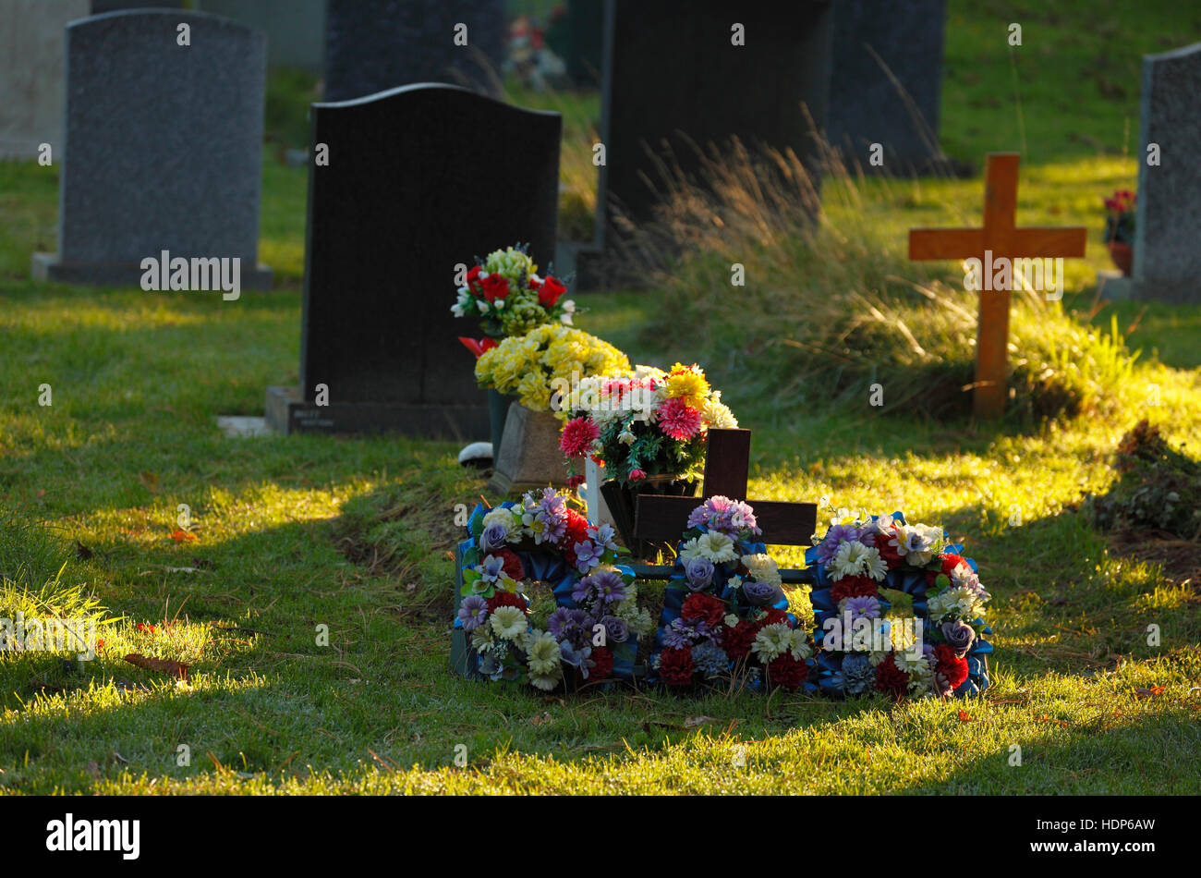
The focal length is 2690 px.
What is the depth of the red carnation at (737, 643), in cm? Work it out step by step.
Opposite edges: (739, 620), (739, 662)
True size ≈ 12.5 cm
Size in the image = 662 − 620 = 42 px
Distance = focal length × true size ÷ size in the image = 2690 × 12.5 ÷ 42 = 800.6 cm
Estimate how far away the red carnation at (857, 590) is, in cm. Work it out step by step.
Opposite edges: (830, 591), (876, 583)
True size ≈ 14.1 cm
Size in the image = √((876 − 830)² + (591 − 583)²) = 47 px
Distance = focal length × true size ÷ size in the image = 2690 × 14.1 ÷ 47 = 807.0 cm
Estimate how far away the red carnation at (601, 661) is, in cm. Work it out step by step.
Opposite edges: (600, 646), (600, 680)
True size ≈ 10.0 cm
Size in the image = 680 − 646 = 34 px
Distance = focal length × true size ÷ size in the image = 2690 × 10.0 ÷ 34 = 791.2 cm
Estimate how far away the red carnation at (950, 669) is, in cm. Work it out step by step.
Opposite edges: (945, 644), (945, 695)
True size ≈ 15.3 cm
Size in the image = 695 − 644 = 51 px
Distance = focal length × true size ÷ size in the image = 2690 × 15.3 ÷ 51 = 807.0 cm
